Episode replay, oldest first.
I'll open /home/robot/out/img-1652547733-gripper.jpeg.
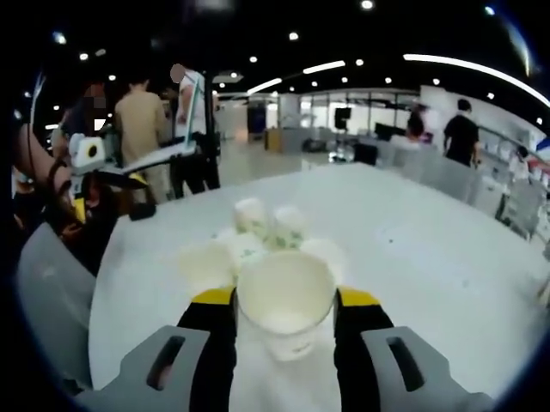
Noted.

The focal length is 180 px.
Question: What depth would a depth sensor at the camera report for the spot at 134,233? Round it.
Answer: 0.34m

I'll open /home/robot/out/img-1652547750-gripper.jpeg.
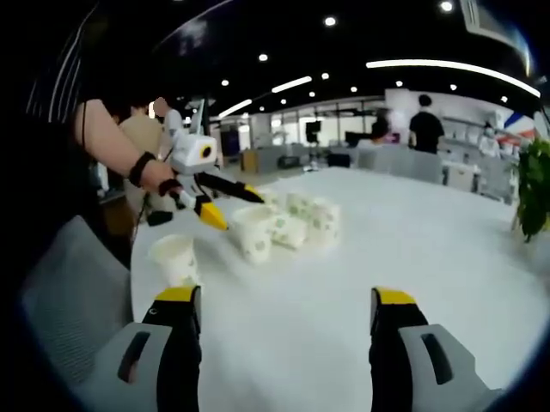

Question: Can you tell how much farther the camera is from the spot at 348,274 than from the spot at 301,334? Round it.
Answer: 0.09m

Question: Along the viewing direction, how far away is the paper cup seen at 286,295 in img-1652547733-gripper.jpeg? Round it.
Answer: 0.10m

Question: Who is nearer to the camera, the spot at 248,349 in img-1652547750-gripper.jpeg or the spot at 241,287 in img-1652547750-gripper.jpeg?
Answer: the spot at 248,349 in img-1652547750-gripper.jpeg

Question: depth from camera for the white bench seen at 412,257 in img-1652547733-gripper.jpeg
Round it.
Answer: 0.29m

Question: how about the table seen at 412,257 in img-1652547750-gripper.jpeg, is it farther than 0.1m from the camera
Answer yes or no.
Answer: yes

